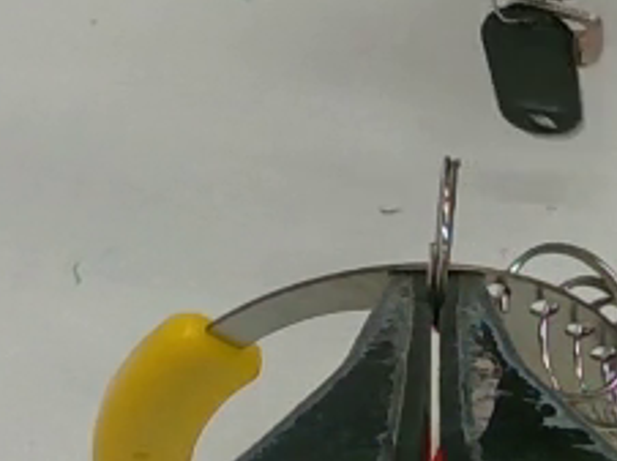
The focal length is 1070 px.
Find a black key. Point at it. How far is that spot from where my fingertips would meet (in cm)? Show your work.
Where the fingertips would meet: at (436, 296), depth ~ 14.9 cm
Black key: at (533, 66), depth ~ 24.3 cm
Forward = object depth - fingertip depth = 24.3 - 14.9 = 9.4 cm
Right of the fingertips ~ 2.1 cm
Down from the fingertips ~ -4.0 cm
Distance = sqrt(forward**2 + right**2 + down**2) = sqrt(9.4**2 + 2.1**2 + (-4.0)**2) = 10.4 cm
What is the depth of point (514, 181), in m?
0.336
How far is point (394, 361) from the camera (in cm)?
10.9
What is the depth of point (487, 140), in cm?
34.9
